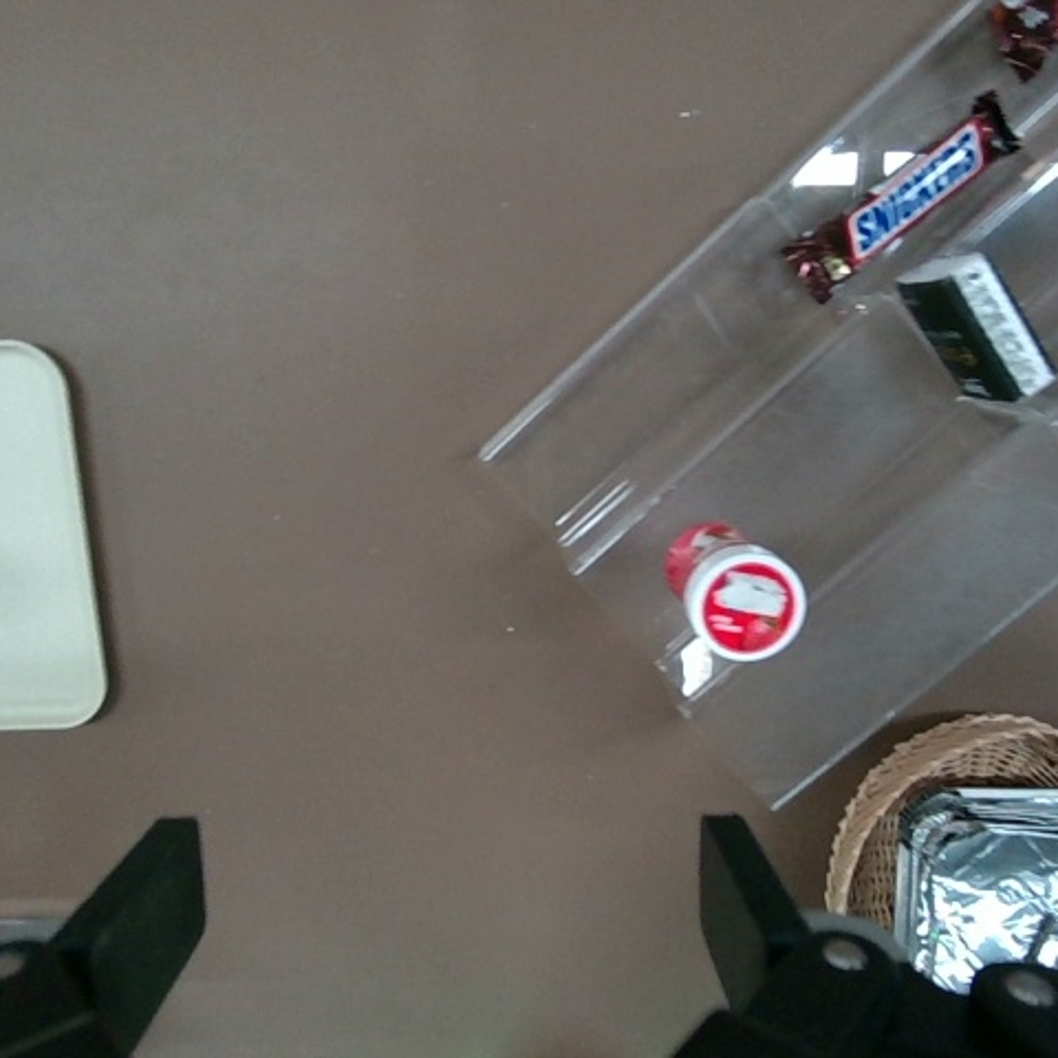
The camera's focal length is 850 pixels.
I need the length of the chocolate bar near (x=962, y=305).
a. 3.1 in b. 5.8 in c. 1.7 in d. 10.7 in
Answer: a
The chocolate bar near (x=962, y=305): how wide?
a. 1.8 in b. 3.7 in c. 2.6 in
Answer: a
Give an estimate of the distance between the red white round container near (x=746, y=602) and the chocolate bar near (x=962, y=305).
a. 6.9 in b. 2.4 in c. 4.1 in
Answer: a
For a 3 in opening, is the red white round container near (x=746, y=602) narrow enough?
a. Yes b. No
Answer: a
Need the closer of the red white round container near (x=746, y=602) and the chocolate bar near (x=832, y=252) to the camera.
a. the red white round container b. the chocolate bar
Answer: a
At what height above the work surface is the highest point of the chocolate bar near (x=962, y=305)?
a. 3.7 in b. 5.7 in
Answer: b
